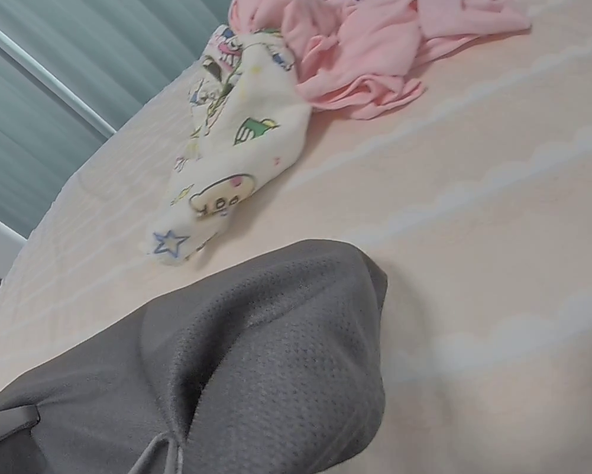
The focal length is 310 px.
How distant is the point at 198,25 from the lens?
4.026 ft

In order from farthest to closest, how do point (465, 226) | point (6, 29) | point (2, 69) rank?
1. point (2, 69)
2. point (6, 29)
3. point (465, 226)

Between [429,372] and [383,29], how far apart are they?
0.26 m

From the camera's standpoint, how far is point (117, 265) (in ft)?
1.05

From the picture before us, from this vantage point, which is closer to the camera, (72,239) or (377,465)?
(377,465)

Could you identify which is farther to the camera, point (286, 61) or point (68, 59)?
point (68, 59)

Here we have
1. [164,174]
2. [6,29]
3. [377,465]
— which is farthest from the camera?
[6,29]

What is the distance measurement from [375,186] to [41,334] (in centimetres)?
47.8

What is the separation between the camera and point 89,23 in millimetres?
1085

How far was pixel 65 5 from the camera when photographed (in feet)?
3.24

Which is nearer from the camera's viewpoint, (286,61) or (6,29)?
(286,61)

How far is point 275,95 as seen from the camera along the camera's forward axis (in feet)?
0.82

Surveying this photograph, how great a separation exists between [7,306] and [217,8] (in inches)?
57.17

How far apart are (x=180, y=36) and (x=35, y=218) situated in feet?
6.13

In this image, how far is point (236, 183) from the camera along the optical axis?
21.9cm

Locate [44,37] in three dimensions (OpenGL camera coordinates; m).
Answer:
(-1.145, 1.076, -1.050)

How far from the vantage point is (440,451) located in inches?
3.85

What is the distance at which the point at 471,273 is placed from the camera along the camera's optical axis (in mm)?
137

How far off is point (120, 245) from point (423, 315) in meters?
0.36

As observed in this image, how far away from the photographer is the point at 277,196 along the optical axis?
0.24 m

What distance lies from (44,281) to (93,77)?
4.382 feet

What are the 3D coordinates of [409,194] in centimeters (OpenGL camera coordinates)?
(6.6, 2.5, -18.2)

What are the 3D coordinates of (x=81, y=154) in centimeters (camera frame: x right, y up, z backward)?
(-129.5, 56.8, -158.0)
